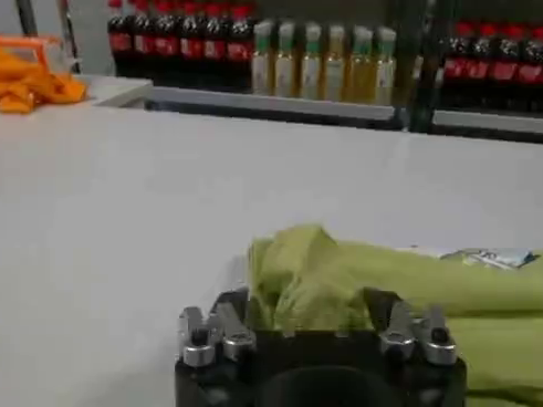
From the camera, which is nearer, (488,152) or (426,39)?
(488,152)

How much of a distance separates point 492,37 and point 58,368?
1198 millimetres

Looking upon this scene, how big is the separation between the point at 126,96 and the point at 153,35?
1.297ft

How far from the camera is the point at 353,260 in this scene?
24.9cm

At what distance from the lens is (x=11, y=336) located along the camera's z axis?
19.8cm

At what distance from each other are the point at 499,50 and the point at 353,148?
0.78 meters

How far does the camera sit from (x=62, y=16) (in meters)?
0.98

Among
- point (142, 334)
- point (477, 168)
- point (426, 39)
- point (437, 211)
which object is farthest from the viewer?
point (426, 39)

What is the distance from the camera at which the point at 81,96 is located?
66.3 cm

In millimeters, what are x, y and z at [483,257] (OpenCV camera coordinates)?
(169, 43, 281)

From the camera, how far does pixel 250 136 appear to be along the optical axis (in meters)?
0.53

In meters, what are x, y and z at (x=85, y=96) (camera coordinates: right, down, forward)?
(-0.350, -0.201, 0.702)

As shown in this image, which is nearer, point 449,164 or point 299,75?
point 449,164

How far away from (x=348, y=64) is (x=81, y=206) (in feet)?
2.99

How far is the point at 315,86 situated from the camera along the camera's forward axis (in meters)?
1.07

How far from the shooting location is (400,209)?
1.166 feet

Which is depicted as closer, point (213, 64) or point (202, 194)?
point (202, 194)

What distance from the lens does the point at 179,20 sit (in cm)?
104.6

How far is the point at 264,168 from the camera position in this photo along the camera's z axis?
0.43 metres

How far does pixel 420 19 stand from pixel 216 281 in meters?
0.93

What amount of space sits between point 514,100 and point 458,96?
0.532 ft

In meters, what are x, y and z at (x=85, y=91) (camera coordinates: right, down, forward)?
(-0.342, -0.207, 0.687)

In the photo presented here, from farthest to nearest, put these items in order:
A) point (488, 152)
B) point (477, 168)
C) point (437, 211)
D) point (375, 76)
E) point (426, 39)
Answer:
point (375, 76) > point (426, 39) > point (488, 152) > point (477, 168) > point (437, 211)
